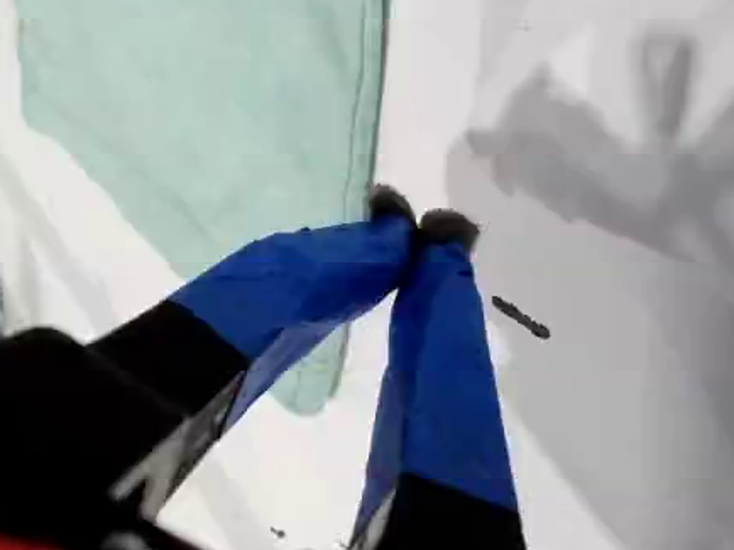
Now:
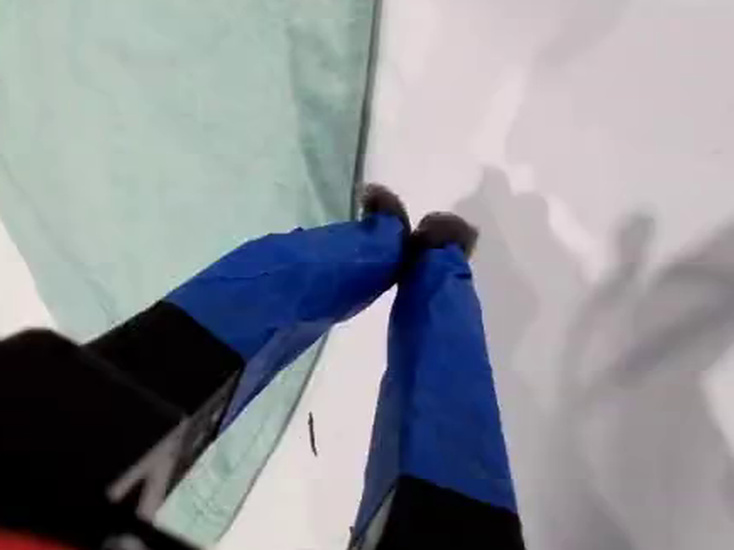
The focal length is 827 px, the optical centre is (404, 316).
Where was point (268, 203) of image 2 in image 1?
[268, 37]
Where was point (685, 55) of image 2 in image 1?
out of view
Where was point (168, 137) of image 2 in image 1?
[166, 11]
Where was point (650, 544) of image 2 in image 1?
out of view
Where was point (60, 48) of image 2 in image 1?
out of view
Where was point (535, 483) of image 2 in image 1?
[618, 245]
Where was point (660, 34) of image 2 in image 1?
out of view
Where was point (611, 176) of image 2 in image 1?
out of view
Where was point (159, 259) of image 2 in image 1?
[198, 149]
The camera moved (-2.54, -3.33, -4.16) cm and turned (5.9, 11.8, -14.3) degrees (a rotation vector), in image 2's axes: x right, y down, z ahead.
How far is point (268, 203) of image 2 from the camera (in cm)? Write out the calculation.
In image 1: (268, 37)
Lens distortion: small
Corrected for the turn = (268, 37) rotated by (-5.9, -11.8, 14.3) degrees = (159, 71)
Parallax in y = 71 - 203 = -132 px
Pixels from centre = 71 - 316 = -245 px
Depth = (focal length * move down - pixels from centre * move ahead) / parallax = (827 * (-3.33) - (-245) * (-4.16)) / (-132) = (-2753.91 - 1019.2) / (-132) = -3773.11 / (-132) = 28.6 cm
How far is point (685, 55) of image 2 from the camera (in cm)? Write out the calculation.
In image 1: out of view, so can't triangulate
Estimated depth ~ 18.6 cm
